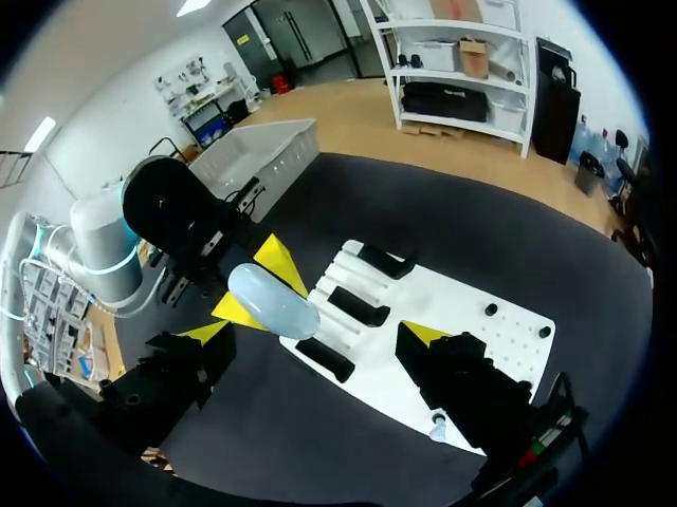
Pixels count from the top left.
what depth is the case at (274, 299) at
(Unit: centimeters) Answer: 10.6 cm
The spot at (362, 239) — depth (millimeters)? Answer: 295 mm
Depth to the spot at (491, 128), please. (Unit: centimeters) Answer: 117.3 cm
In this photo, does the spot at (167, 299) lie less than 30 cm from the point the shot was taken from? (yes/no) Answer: yes
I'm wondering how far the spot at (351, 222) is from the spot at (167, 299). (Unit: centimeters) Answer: 25.2 cm
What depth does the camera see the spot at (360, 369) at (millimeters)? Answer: 201 mm
